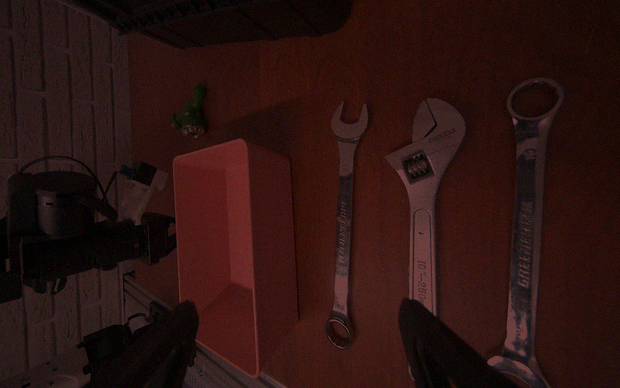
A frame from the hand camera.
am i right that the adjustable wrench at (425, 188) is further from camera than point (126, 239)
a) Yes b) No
b
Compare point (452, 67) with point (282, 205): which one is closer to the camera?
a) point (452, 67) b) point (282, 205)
a
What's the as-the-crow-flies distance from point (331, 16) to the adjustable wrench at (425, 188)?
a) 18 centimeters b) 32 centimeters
a
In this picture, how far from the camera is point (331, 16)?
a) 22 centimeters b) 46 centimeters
a
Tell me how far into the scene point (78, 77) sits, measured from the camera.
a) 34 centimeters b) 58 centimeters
b
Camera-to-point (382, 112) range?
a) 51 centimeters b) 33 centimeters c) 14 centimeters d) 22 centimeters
d
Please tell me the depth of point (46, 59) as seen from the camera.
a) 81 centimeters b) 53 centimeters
b
